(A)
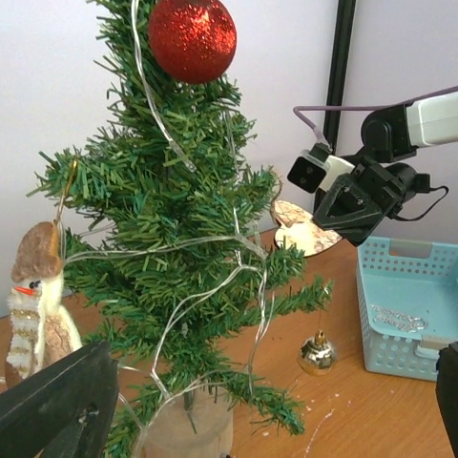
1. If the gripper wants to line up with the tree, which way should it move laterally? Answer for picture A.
left
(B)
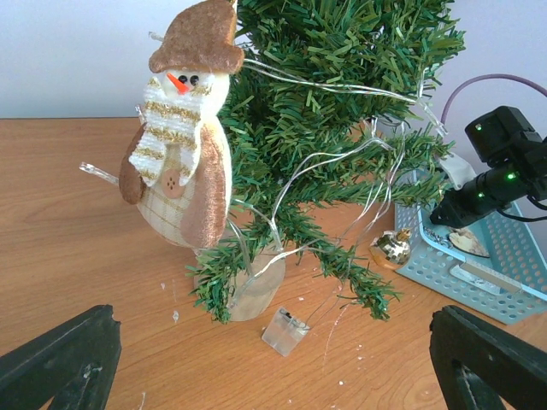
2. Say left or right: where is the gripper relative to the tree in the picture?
left
